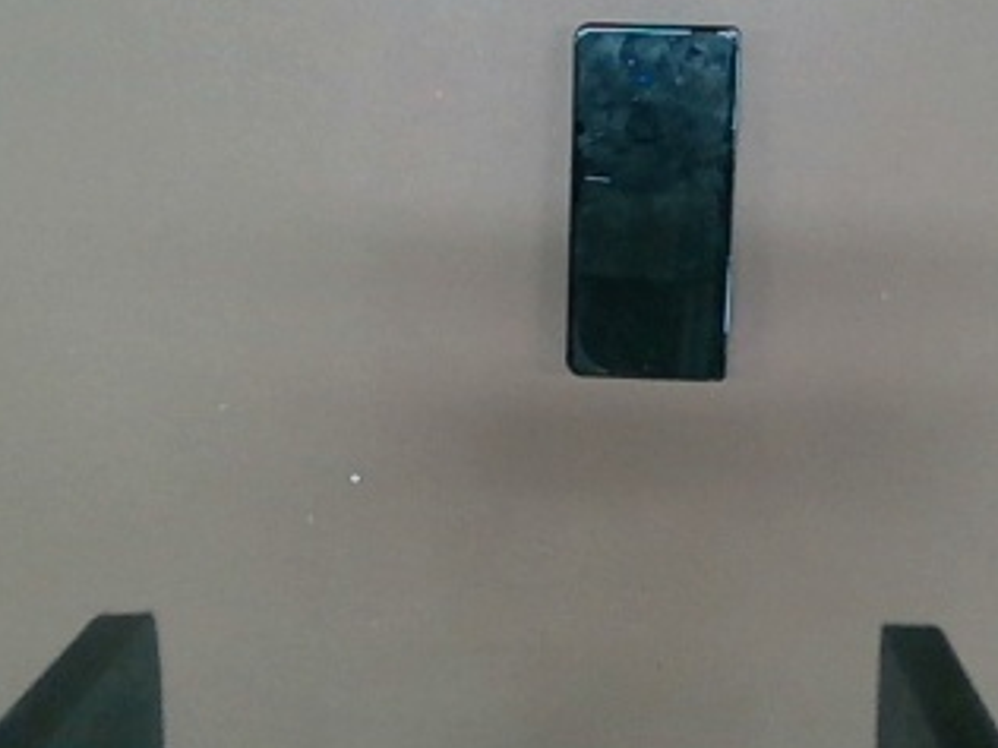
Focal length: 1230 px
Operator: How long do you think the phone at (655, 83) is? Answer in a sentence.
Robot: It measures roughly 15.5 centimetres.
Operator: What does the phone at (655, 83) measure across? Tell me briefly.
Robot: roughly 6.9 centimetres
